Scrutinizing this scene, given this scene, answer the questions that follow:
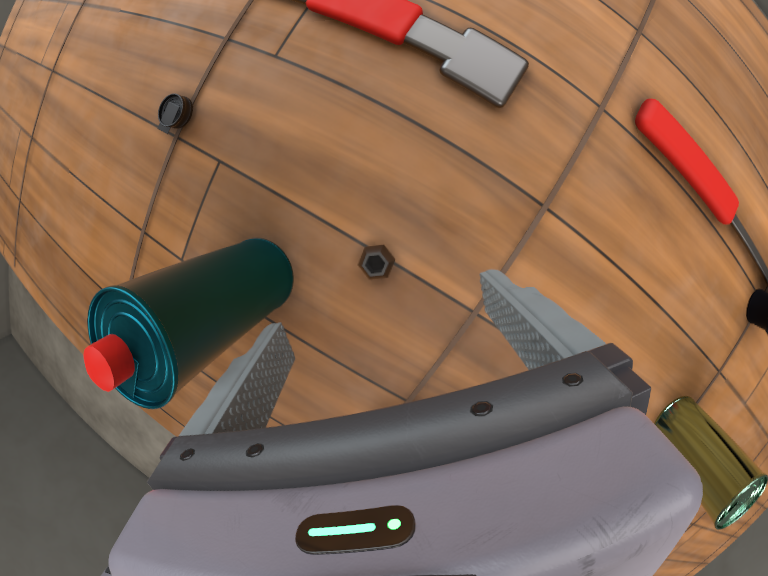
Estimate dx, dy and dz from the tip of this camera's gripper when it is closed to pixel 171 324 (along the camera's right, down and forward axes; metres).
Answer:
(-0.084, -0.002, -0.067)

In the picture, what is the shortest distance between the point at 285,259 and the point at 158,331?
13.6cm

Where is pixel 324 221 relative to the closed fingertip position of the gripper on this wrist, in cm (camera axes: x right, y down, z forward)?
(-4.1, -6.3, 4.9)

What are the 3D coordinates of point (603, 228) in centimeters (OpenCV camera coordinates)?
(15.9, -4.3, 21.2)

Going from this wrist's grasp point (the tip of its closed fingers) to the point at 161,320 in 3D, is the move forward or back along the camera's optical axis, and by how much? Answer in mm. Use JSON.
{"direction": "back", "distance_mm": 71}

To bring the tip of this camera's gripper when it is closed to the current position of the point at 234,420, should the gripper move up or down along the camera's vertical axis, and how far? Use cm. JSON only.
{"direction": "down", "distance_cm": 3.2}

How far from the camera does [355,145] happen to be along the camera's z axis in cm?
21.8

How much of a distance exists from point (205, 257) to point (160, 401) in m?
0.083

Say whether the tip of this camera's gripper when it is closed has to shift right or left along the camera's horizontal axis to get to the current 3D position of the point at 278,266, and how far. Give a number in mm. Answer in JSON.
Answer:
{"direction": "left", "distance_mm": 71}

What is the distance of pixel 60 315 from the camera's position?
0.300 metres

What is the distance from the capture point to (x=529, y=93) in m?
0.194

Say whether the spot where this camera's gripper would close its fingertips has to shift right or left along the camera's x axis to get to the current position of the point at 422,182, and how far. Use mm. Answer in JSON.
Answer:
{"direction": "right", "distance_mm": 26}

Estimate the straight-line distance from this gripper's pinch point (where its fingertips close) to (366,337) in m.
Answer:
0.073

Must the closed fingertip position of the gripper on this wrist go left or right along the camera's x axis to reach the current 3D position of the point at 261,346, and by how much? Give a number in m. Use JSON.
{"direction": "left", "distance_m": 0.059}

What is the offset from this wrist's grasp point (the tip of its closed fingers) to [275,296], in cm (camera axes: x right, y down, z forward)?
(-7.1, -1.1, 3.4)

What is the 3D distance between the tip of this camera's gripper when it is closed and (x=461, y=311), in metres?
0.078

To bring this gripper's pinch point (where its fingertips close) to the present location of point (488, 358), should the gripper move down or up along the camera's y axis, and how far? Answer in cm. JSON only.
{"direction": "down", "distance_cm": 3.7}

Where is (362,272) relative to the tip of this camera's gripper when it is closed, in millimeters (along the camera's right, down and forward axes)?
(-15, -27, 56)

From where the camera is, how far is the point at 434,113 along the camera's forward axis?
0.206 metres

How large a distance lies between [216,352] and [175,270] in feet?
0.147
